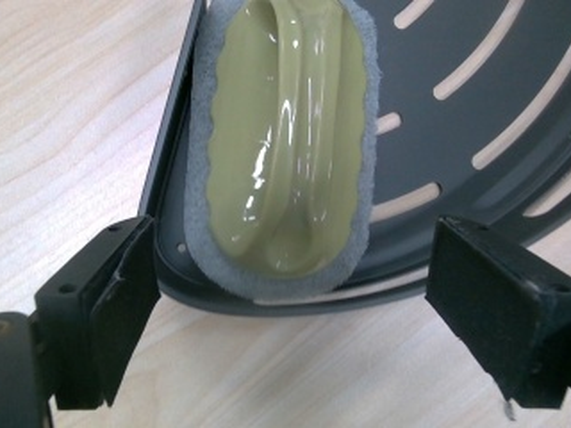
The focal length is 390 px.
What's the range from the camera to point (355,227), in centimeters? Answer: About 16.1 centimeters.
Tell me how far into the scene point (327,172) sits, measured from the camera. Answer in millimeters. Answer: Approximately 143 millimeters.
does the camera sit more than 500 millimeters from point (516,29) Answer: No.
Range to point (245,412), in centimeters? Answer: Depth: 18.4 centimeters.
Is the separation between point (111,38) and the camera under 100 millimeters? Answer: No.
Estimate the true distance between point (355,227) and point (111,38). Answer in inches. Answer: Best guess: 5.4 inches.
